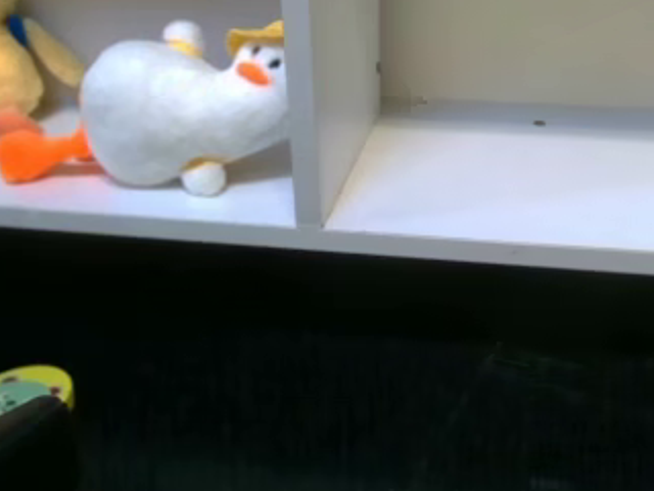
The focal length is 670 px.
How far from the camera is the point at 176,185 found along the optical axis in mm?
371

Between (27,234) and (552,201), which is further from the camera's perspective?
(27,234)

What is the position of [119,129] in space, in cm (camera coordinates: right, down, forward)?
(-10.4, -5.9, 35.0)

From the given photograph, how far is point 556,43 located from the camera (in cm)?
44.1

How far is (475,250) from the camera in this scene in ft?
1.023

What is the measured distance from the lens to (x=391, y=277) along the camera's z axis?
448 mm

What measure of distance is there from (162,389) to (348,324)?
111 mm

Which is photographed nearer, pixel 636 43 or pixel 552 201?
pixel 552 201

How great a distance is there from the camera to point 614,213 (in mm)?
324

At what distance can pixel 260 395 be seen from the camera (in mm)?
359

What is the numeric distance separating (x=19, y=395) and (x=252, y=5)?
27.4 cm

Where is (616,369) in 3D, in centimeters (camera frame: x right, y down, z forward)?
(15.8, 6.7, 35.4)

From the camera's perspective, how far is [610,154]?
1.285 feet

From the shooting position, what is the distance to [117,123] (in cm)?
34.8

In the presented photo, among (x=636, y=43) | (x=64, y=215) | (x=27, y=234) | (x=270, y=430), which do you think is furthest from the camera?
(x=27, y=234)

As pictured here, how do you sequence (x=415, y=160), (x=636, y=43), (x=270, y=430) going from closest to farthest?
1. (x=270, y=430)
2. (x=415, y=160)
3. (x=636, y=43)

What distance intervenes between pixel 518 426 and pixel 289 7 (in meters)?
0.224

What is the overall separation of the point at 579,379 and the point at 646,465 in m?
0.060

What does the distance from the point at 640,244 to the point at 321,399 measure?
6.94 inches

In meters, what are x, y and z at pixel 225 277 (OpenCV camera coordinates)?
(-0.067, 0.021, 0.463)

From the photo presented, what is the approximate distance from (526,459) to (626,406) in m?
0.067

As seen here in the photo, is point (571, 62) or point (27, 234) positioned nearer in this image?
point (571, 62)

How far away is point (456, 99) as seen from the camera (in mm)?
475
